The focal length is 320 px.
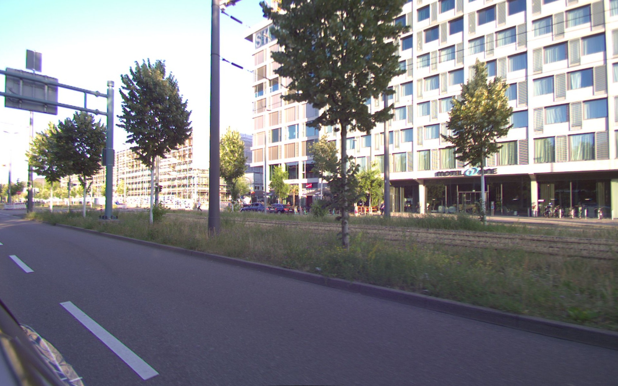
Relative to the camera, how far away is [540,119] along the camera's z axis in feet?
100

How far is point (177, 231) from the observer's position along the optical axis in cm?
1108

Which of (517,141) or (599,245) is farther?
(517,141)

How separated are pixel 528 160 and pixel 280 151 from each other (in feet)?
122

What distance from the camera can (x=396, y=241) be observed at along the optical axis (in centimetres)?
891

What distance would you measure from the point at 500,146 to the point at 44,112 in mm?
21309

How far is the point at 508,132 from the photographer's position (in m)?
14.3

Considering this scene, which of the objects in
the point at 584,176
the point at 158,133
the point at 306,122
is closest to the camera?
the point at 306,122

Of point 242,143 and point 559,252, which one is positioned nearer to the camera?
point 559,252

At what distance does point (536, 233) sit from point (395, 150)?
2894 centimetres

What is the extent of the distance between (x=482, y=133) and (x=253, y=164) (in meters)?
51.0

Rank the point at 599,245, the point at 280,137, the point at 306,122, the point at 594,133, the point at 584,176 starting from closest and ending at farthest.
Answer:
the point at 306,122
the point at 599,245
the point at 594,133
the point at 584,176
the point at 280,137

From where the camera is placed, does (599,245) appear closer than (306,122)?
No

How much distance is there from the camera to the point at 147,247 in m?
9.80

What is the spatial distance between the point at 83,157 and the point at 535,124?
1480 inches

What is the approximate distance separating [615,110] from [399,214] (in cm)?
2465

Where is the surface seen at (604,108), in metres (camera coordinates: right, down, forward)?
(25.88, -6.97, 27.64)

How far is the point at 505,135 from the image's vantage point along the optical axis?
1445 centimetres

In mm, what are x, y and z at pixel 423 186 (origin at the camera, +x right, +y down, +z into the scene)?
(14852, -662, 39882)

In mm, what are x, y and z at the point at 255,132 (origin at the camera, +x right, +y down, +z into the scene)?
(-9485, -11245, 62172)

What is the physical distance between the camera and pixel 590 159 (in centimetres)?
2813

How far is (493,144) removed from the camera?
564 inches

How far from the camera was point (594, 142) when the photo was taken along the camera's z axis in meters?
28.1
